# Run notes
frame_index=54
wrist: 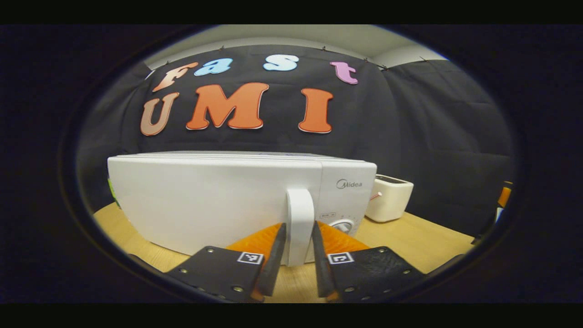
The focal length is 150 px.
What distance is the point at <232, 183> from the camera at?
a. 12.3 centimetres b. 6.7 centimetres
a.
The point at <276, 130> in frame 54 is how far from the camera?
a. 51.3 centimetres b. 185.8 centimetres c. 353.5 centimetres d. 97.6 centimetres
a.
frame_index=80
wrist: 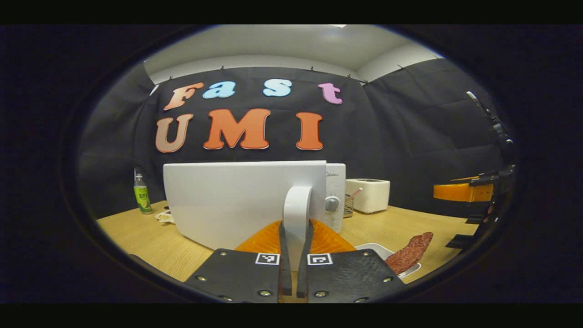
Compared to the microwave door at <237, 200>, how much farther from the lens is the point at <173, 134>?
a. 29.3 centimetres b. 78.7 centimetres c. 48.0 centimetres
c.
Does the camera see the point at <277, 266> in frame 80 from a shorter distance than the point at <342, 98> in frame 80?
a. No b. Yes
b.
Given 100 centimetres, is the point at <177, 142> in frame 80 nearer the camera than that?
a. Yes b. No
a.
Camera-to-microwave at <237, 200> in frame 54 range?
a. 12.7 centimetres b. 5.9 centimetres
a.
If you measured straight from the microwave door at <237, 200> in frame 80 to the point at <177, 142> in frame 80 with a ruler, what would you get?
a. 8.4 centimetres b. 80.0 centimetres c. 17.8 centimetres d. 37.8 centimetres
b.
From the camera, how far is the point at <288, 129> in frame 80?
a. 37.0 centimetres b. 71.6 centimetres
b.
